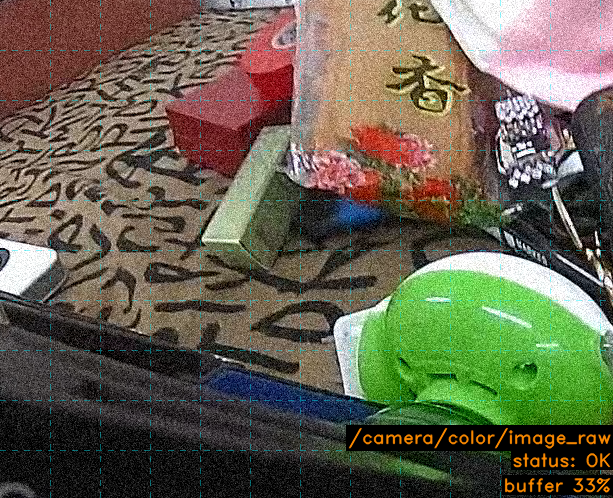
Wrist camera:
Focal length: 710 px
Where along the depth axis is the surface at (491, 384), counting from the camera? I'd estimate 14.0 cm.
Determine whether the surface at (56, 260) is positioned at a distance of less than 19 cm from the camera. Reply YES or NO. NO
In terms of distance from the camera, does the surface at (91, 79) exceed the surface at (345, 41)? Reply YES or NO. YES
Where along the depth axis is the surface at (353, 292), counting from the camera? Looks like 26.4 cm.
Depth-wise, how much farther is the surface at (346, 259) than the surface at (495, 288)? 13.7 cm farther.
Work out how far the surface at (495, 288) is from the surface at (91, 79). About 61.0 cm apart.
